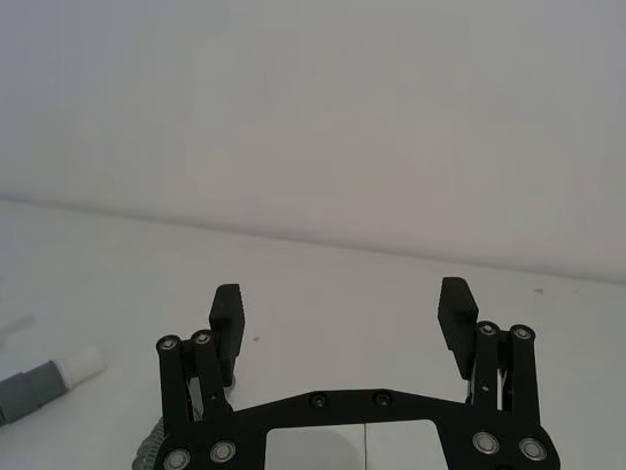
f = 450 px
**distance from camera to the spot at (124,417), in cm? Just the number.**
28.9

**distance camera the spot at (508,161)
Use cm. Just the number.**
43.5

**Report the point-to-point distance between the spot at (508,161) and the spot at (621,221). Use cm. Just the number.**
12.8

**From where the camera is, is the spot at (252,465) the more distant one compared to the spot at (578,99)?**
no

